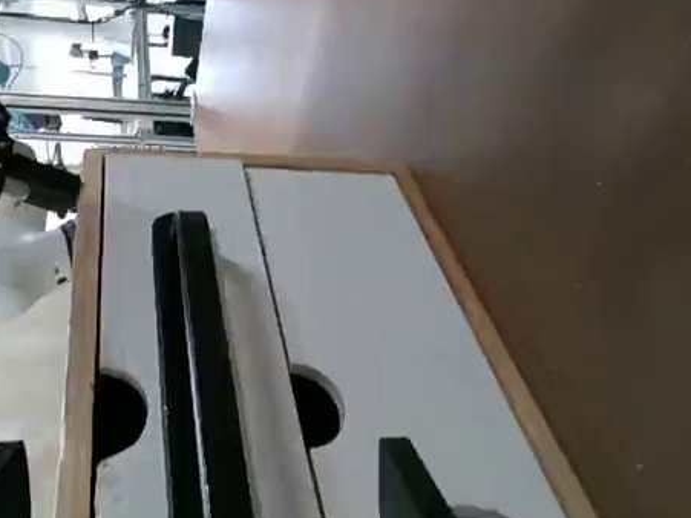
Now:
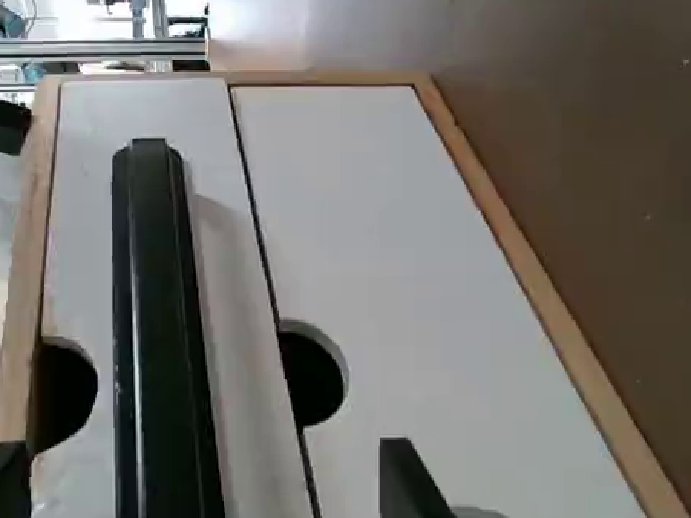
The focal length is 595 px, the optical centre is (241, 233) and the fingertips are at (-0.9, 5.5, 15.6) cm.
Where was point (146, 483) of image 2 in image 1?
[207, 480]
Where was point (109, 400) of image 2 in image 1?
[158, 420]
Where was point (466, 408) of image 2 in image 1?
[436, 439]
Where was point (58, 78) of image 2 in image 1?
[100, 150]
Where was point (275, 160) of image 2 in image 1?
[284, 231]
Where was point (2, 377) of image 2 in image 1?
[72, 398]
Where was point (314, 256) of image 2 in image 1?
[317, 313]
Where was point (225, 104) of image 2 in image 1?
[242, 182]
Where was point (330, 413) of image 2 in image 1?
[329, 439]
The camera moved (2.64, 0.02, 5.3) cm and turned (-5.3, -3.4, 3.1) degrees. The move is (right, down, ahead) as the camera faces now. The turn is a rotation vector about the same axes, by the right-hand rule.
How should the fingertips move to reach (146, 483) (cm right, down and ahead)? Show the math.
Match in image 1: (207, 480)
Lens distortion: small
With the camera's turn undone = (207, 480) rotated by (5.3, 3.4, -3.1) degrees = (254, 418)
Disparity in x = 254 − 146 = 108 px
Pixels from centre = 254 − 241 = 13 px
Depth = (focal length × move right − pixels from centre × move ahead) ÷ disparity = (595 × 2.64 − 13 × 5.3) ÷ 108 = (1570.8 − 68.9) ÷ 108 = 1501.9 ÷ 108 = 13.9 cm
Right of the camera = (x − centre x) × depth ÷ focal length = (146 − 241) × 13.9 ÷ 595 = -2.2 cm
Down from the camera = (y − centre y) × depth ÷ focal length = (483 − 233) × 13.9 ÷ 595 = 5.8 cm
Offset = (right, down, depth) − fingertips = (-2.2, 5.8, 13.9) − (-0.9, 5.5, 15.6) = (-1.3, 0.3, -1.7) cm
Between the fingers? yes
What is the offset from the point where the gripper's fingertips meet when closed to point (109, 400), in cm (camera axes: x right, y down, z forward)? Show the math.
Match in image 1: (158, 420)
Lens distortion: small
With the camera's turn undone = (158, 420) rotated by (5.3, 3.4, -3.1) degrees = (204, 363)
Disparity in x = 204 − 109 = 95 px
Pixels from centre = 204 − 241 = -37 px
Depth = (focal length × move right − pixels from centre × move ahead) ÷ disparity = (595 × 2.64 − (-37) × 5.3) ÷ 95 = (1570.8 − (-196.1)) ÷ 95 = 1766.9 ÷ 95 = 18.6 cm
Right of the camera = (x − centre x) × depth ÷ focal length = (109 − 241) × 18.6 ÷ 595 = -4.1 cm
Down from the camera = (y − centre y) × depth ÷ focal length = (400 − 233) × 18.6 ÷ 595 = 5.2 cm
Offset = (right, down, depth) − fingertips = (-4.1, 5.2, 18.6) − (-0.9, 5.5, 15.6) = (-3.2, -0.3, 3.0) cm
Between the fingers? no
